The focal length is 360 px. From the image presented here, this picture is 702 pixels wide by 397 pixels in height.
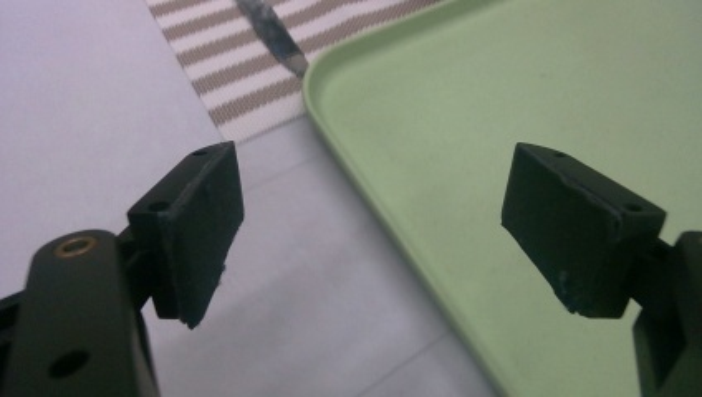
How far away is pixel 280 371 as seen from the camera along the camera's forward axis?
0.425 feet

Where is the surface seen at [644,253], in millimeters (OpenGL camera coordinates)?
(59, -11, -72)

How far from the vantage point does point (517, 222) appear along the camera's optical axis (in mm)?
102

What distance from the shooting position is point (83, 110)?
0.579 ft

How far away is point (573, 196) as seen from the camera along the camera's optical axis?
8.1 cm

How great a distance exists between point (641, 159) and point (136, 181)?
23.1 centimetres

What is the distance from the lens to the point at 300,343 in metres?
0.134

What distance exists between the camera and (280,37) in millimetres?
201

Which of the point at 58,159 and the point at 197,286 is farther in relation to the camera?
the point at 58,159

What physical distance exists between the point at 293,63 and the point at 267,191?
0.077 meters

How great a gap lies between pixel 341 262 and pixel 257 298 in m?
0.036

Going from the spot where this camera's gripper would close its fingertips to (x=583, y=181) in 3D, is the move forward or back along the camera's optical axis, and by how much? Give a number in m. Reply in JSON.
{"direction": "back", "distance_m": 0.026}

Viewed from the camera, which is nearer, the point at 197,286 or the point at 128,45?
the point at 197,286

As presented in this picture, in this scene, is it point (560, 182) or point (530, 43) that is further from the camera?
point (530, 43)

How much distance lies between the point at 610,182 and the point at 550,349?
82 millimetres

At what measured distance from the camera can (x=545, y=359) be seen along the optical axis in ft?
0.436

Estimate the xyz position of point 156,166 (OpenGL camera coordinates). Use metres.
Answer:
(-0.089, 0.015, -0.164)

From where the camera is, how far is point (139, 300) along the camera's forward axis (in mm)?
71

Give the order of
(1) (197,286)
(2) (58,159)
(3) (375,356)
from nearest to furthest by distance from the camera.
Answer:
(1) (197,286) → (3) (375,356) → (2) (58,159)

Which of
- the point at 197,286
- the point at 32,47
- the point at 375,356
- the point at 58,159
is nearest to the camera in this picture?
the point at 197,286

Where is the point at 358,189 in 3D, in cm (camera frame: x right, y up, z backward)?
(0.3, 0.4, -15.3)

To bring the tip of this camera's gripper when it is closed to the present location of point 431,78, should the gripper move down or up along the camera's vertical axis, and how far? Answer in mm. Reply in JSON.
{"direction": "up", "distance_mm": 58}

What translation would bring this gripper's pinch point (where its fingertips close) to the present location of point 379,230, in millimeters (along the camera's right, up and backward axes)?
(7, -18, -45)

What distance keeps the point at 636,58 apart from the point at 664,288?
18.4 cm

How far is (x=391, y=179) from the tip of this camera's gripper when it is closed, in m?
0.055

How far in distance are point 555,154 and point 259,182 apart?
116mm

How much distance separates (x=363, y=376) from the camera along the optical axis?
0.130m
